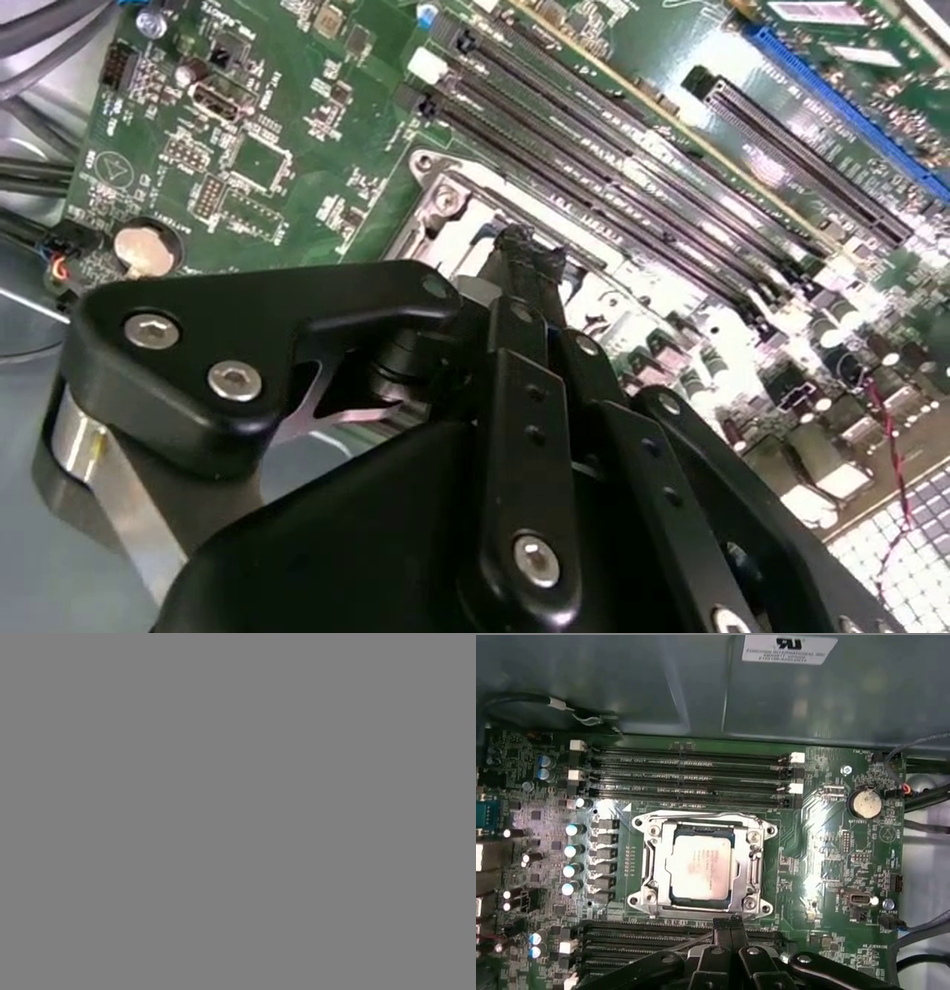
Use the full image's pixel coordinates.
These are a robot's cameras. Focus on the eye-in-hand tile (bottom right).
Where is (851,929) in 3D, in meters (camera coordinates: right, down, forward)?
(0.100, 0.082, 0.209)

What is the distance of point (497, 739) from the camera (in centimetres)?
21.0

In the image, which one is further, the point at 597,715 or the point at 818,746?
the point at 818,746

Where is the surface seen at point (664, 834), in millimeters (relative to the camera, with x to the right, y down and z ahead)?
(-32, 13, 204)

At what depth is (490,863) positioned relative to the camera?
0.19 metres

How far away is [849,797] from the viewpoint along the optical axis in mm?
210

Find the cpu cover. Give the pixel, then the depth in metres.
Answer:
[751, 829], 0.205 metres

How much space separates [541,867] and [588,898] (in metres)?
0.04

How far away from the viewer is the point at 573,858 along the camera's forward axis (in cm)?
20.8

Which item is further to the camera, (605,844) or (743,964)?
(605,844)

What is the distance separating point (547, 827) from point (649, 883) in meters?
0.08

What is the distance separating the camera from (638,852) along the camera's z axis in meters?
0.21

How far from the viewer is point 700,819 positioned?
0.21m

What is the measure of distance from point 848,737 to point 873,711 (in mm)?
47

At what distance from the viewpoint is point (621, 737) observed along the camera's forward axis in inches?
8.25

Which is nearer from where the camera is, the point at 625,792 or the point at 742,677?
the point at 742,677

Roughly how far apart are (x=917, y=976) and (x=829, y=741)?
7.51 inches

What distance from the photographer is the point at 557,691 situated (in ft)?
0.50
